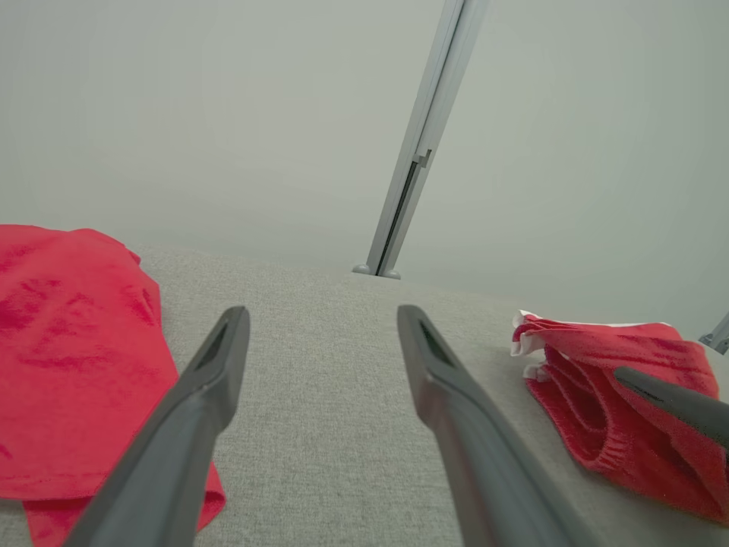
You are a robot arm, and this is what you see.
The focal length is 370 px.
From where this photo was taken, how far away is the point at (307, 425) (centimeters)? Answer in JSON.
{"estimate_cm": 22.8}
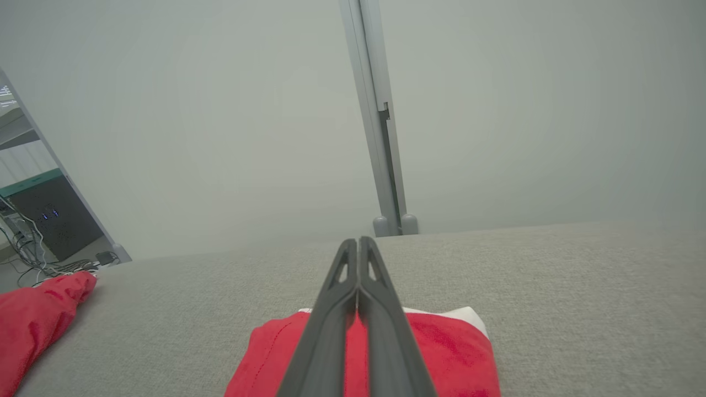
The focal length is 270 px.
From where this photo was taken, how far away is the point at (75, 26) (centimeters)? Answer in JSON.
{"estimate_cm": 59.3}
